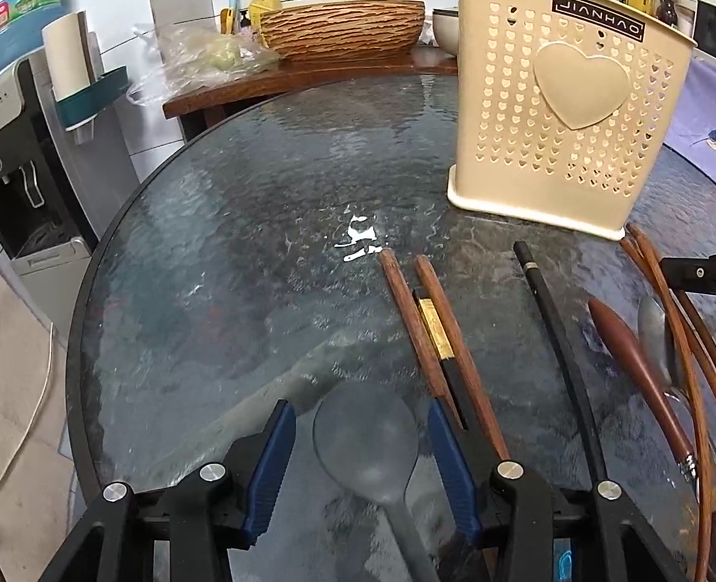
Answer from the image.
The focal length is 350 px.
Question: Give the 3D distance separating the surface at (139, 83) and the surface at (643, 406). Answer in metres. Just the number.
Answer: 0.933

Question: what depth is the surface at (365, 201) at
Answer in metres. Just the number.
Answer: 0.231

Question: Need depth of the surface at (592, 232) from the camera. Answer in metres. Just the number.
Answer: 0.196

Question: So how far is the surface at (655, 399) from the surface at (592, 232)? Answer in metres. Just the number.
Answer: 0.128

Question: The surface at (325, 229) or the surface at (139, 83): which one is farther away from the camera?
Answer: surface at (139, 83)

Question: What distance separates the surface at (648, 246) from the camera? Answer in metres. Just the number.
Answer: 0.166

